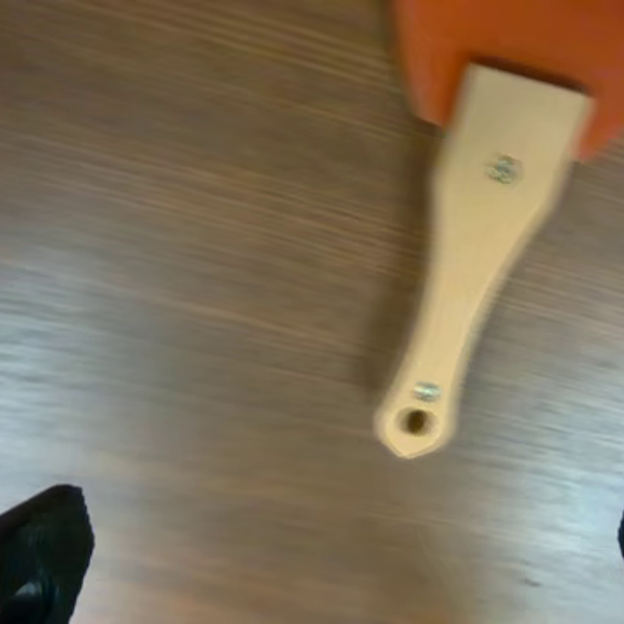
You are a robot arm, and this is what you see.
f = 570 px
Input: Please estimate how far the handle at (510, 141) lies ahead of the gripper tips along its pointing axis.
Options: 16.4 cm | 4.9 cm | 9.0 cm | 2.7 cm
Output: 9.0 cm
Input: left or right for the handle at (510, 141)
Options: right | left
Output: right
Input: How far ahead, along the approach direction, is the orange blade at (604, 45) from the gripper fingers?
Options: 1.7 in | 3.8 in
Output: 3.8 in
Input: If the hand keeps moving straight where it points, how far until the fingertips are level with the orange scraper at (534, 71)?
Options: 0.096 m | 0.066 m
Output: 0.096 m
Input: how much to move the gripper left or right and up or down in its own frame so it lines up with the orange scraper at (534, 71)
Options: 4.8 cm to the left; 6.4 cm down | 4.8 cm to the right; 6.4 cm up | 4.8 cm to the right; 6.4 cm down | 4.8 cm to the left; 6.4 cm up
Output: 4.8 cm to the right; 6.4 cm up
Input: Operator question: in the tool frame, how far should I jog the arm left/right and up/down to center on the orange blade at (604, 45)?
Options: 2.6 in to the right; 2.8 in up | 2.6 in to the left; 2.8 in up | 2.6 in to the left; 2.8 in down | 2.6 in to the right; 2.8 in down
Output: 2.6 in to the right; 2.8 in up
